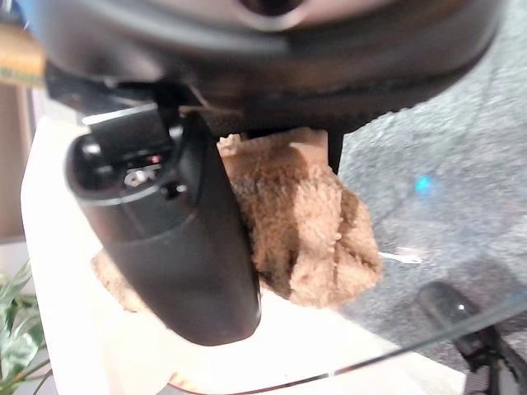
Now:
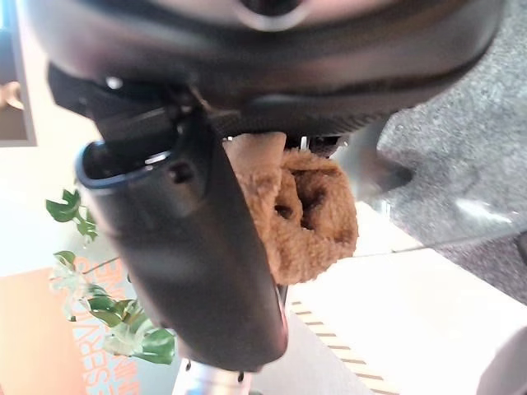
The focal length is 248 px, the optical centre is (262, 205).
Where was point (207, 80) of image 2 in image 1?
on the gripper
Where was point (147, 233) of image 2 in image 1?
on the gripper
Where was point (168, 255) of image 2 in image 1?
moved
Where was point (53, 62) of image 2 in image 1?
on the gripper
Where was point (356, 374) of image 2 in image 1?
out of view
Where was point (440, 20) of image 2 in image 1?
on the gripper
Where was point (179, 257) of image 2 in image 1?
moved
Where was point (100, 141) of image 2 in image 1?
on the gripper
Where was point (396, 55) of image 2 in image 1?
on the gripper
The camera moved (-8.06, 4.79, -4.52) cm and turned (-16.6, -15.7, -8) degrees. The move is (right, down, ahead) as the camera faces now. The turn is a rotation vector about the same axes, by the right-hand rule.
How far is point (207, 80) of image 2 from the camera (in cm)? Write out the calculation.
Same point in image 1: it moves with the camera, so can't triangulate
Depth by eye ≈ 5.4 cm
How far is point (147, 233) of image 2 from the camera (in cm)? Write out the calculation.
Same point in image 1: it moves with the camera, so can't triangulate
Depth by eye ≈ 6.4 cm
